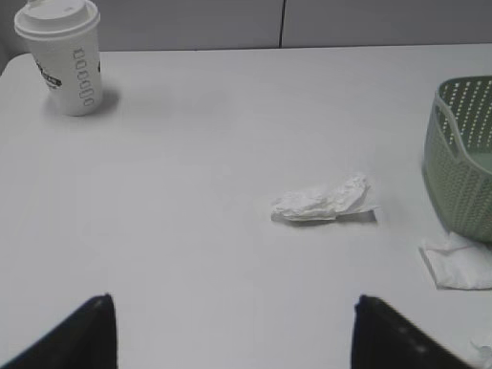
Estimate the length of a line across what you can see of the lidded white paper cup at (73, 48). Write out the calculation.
Actual size ≈ 7.5 cm
Opposite edges: (38, 68), (97, 35)
Apparent size = √((97 − 38)² + (68 − 35)²) = 68 px
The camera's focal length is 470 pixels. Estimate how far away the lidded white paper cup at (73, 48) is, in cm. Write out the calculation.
Distance = focal length × actual size ÷ apparent size = 470 × 7.5 ÷ 68 = 51.8 cm
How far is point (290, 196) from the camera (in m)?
0.46
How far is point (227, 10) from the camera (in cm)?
64.9
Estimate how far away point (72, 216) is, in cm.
46.4
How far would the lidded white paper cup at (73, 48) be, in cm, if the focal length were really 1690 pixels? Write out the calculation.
Distance = focal length × actual size ÷ apparent size = 1690 × 7.5 ÷ 68 = 186.4 cm
